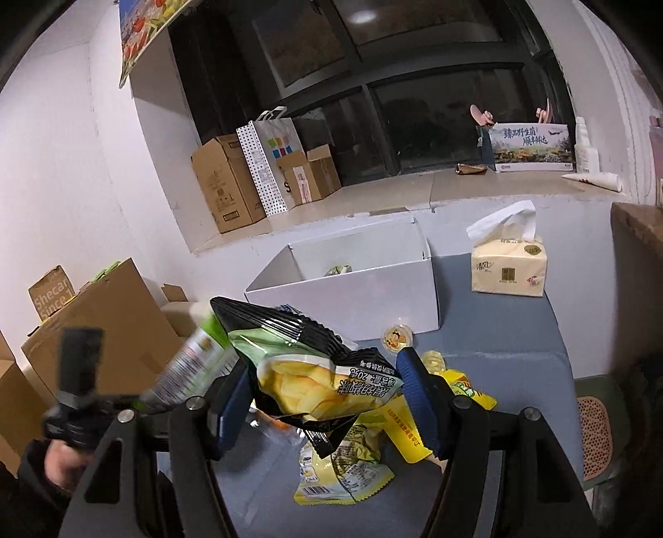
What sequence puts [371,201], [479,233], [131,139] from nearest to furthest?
[479,233], [371,201], [131,139]

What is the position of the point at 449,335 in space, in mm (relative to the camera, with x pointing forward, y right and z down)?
(332, 176, 71)

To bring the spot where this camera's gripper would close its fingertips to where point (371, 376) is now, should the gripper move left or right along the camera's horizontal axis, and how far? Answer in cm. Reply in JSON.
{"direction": "right", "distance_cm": 2.0}

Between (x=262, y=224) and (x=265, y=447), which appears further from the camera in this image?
(x=262, y=224)

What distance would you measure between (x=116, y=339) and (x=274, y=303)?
732mm

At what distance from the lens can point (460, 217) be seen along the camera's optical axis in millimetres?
471

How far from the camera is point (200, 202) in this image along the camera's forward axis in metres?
0.977

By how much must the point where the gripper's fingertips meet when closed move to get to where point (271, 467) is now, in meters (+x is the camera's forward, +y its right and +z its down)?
(0.108, -0.065, 0.173)

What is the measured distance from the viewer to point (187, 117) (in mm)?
862

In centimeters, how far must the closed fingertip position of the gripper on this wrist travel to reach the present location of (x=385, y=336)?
23.5

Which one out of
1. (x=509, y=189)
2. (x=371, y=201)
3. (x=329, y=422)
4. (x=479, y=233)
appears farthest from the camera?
(x=371, y=201)

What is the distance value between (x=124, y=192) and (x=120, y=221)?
209 mm

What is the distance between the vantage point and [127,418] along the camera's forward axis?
5.8 cm

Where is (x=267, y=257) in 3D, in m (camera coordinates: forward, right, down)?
(0.770, -0.183, -0.088)

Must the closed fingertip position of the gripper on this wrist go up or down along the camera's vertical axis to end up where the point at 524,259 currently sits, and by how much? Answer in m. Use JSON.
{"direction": "up", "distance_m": 0.077}

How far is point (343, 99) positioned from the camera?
0.882m

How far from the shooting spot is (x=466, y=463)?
0.047 meters

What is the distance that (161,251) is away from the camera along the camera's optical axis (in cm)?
105.4

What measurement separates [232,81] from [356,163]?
912mm

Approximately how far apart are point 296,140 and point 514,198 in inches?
37.96

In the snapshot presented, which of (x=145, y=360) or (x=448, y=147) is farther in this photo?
(x=448, y=147)

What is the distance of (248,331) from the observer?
11.6 cm

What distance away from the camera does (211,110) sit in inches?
39.36

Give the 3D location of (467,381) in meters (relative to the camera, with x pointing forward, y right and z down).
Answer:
(0.239, 0.157, 0.107)

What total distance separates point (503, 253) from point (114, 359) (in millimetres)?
1113

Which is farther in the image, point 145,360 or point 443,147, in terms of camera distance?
point 443,147

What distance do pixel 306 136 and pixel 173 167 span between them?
62.0 cm
